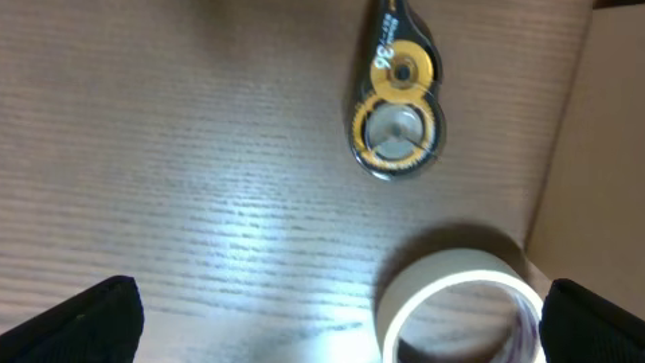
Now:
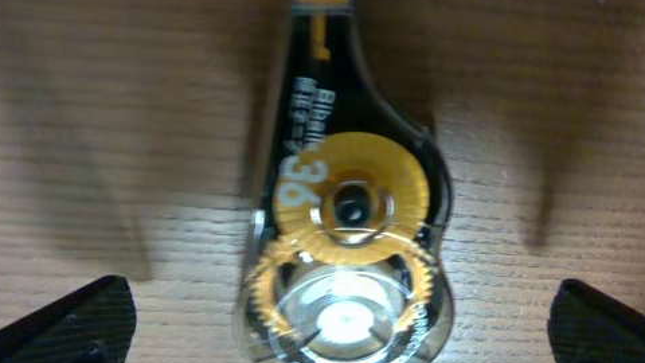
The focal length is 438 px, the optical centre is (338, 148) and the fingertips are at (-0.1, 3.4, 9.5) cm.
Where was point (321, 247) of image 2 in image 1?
[389, 91]
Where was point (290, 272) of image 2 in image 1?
[376, 106]
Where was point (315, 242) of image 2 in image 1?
[386, 89]
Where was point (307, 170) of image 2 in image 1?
[386, 52]
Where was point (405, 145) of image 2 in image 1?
[424, 48]
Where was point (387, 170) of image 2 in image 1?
[417, 58]
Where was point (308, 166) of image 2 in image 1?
[387, 50]
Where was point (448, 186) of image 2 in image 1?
[440, 67]
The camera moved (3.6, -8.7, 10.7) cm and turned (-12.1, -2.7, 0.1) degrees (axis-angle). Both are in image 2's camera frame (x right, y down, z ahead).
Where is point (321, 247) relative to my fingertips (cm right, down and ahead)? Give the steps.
Match in image 1: (389, 91)
Lens distortion: small
With the camera's turn undone = (389, 91) rotated by (12.1, 2.7, -0.1) degrees = (413, -8)
Disparity in y = -8 − 247 = -255 px
Pixels from centre = -8 − 148 = -156 px
Depth = (focal length × move down − pixels from centre × move ahead) / disparity = (438 × (-8.7) − (-156) × 10.7) / (-255) = (-3810.6 − (-1669.2)) / (-255) = -2141.4 / (-255) = 8.4 cm
Right of the camera = (x − centre x) × depth / focal length = (321 − 338) × 8.4 / 438 = -0.3 cm
Down from the camera = (y − centre y) × depth / focal length = (247 − 148) × 8.4 / 438 = 1.9 cm
From the fingertips = (right, down, depth) − fingertips = (-0.3, 1.9, 8.4) − (-0.1, 3.4, 9.5) = (-0.2, -1.5, -1.1) cm
Would the fingertips close on that exact spot? no
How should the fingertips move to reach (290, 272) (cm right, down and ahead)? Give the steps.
Match in image 1: (376, 106)
Lens distortion: small
With the camera's turn undone = (376, 106) rotated by (12.1, 2.7, -0.1) degrees = (399, 9)
Disparity in y = 9 − 272 = -263 px
Pixels from centre = 9 − 148 = -139 px
Depth = (focal length × move down − pixels from centre × move ahead) / disparity = (438 × (-8.7) − (-139) × 10.7) / (-263) = (-3810.6 − (-1487.3)) / (-263) = -2323.3 / (-263) = 8.8 cm
Right of the camera = (x − centre x) × depth / focal length = (290 − 338) × 8.8 / 438 = -1.0 cm
Down from the camera = (y − centre y) × depth / focal length = (272 − 148) × 8.8 / 438 = 2.5 cm
From the fingertips = (right, down, depth) − fingertips = (-1.0, 2.5, 8.8) − (-0.1, 3.4, 9.5) = (-0.9, -0.9, -0.7) cm
Would the fingertips close on that exact spot? maybe
